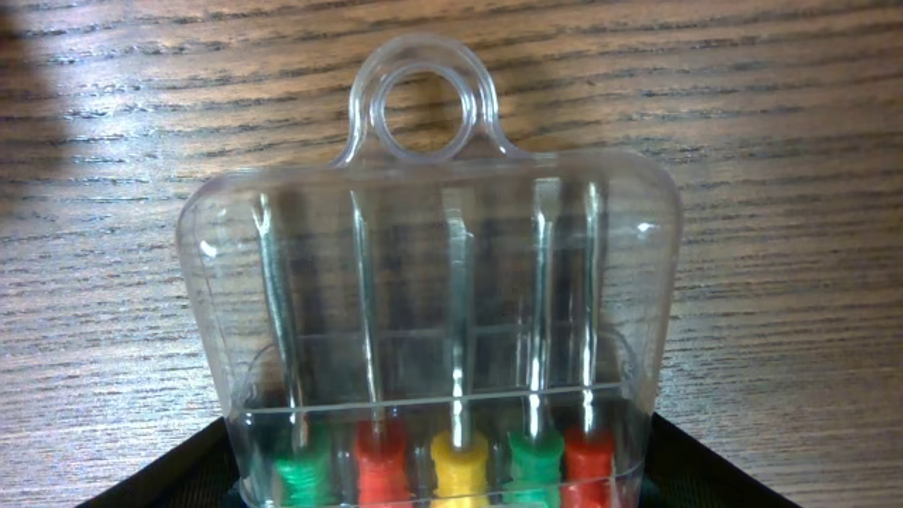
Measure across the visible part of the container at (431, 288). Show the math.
True size ≈ 9.5 cm
Edge pixels: (182, 270), (673, 270)
Size in the image = 673 - 182 = 491 px
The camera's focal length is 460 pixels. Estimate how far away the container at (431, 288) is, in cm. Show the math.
Depth = focal length × true size / size in the image = 460 × 9.5 / 491 = 8.9 cm
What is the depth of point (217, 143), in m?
0.08
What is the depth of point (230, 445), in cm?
7.4
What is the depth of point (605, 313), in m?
0.09
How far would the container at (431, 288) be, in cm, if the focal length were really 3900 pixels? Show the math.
Depth = focal length × true size / size in the image = 3900 × 9.5 / 491 = 75.5 cm
